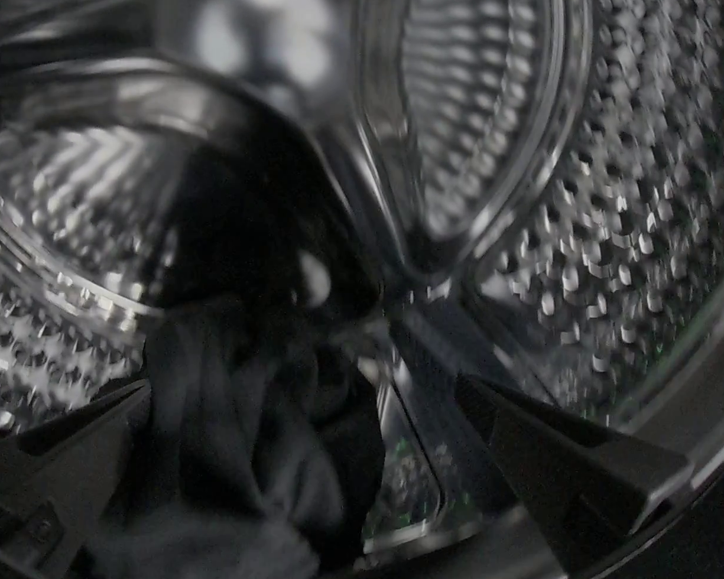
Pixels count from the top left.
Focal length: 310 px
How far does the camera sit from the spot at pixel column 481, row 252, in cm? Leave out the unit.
27.4
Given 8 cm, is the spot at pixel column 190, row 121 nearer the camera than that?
No
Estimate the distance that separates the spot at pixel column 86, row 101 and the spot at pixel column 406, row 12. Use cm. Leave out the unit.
18.0
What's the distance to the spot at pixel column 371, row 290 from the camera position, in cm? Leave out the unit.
25.9
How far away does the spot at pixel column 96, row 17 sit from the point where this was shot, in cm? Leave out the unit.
7.2
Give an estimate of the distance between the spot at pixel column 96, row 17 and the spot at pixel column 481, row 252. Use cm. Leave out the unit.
32.1
